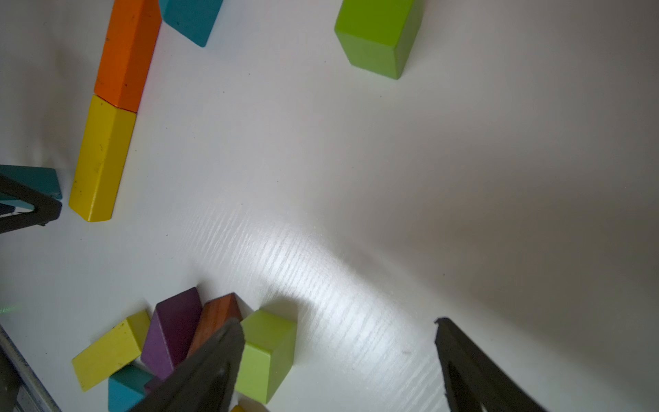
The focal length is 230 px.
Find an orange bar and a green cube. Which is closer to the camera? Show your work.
Orange bar: pixel (134, 27), depth: about 16.2 cm
Green cube: pixel (266, 362), depth: about 12.0 cm
Compare the depths: 12.0 < 16.2
Closer to the camera: green cube
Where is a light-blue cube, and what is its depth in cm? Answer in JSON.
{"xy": [191, 16], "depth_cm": 14.3}
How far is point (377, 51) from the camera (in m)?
0.106
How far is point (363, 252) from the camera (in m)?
0.133
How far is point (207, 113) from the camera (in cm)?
15.8
